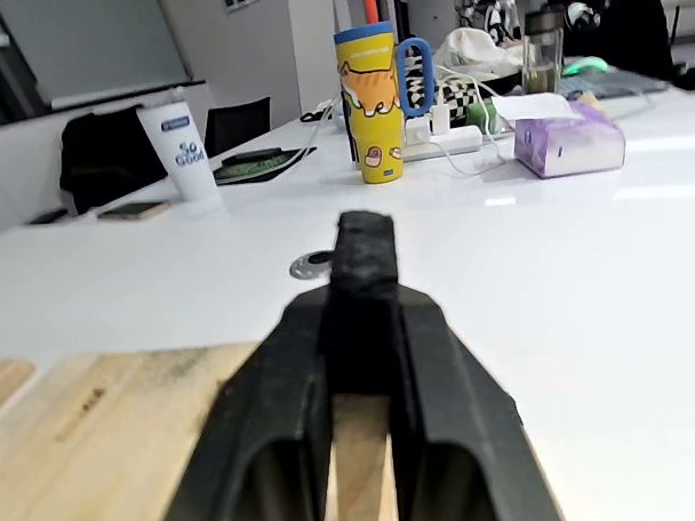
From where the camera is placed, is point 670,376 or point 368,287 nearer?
point 368,287

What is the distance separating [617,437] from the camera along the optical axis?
14.6 cm

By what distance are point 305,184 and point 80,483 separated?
0.506 m

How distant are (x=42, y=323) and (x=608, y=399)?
47.2 cm

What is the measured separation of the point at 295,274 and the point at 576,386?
0.235 meters

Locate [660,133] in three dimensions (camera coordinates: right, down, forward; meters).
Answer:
(0.411, -0.167, 0.458)

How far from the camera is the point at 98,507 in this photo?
143mm

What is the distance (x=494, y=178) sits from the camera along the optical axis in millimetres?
443

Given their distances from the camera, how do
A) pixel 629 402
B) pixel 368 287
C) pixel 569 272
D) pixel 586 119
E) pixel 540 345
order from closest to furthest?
pixel 368 287 → pixel 629 402 → pixel 540 345 → pixel 569 272 → pixel 586 119

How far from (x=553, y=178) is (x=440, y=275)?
0.230 m

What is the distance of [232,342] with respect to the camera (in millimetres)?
263

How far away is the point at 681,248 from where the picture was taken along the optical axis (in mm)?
245

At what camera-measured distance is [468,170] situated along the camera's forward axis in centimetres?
48.9

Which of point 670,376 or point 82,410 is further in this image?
point 82,410

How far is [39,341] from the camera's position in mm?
323

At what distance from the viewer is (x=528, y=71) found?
2.143ft

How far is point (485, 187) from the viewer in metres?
0.423

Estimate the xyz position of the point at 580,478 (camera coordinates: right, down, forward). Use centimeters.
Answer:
(9.5, 8.9, 13.5)

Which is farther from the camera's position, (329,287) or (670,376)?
(670,376)

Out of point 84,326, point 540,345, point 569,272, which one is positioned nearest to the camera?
point 540,345

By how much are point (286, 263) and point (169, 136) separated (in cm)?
42.1

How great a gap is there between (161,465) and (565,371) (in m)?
0.205

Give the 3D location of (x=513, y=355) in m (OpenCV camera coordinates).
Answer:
(0.095, 0.055, 0.195)
